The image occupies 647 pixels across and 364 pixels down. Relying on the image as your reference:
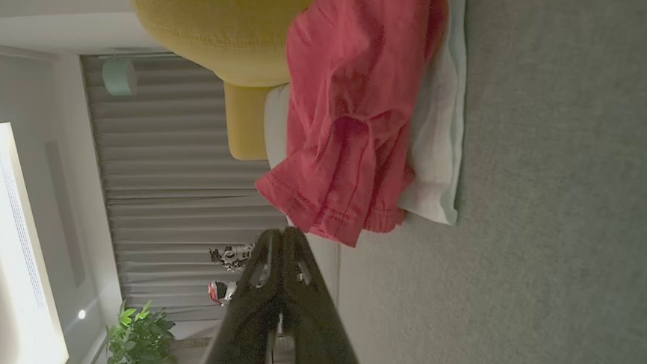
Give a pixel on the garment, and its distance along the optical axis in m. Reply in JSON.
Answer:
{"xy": [356, 99], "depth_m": 0.208}

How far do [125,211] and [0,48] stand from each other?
6.141ft

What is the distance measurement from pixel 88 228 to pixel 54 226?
1.542ft

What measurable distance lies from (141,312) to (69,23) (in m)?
2.78

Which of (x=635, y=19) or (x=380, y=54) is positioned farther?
(x=380, y=54)

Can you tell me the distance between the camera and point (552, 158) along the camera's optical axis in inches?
5.92

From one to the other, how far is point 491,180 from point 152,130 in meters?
3.94

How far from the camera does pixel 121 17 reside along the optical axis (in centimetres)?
175.9

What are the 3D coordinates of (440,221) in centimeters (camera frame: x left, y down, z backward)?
(-6.4, 2.2, -21.3)

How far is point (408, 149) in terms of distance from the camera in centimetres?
24.0

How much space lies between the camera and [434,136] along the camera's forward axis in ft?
0.70

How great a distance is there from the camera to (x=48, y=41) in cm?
245.8

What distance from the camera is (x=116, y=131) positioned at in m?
3.57

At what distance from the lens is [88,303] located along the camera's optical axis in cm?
376.3

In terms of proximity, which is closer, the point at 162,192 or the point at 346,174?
the point at 346,174

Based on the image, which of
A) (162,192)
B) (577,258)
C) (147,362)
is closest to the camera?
(577,258)

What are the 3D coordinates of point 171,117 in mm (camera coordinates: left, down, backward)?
(1535, -653, -3638)

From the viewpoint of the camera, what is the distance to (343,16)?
215 millimetres
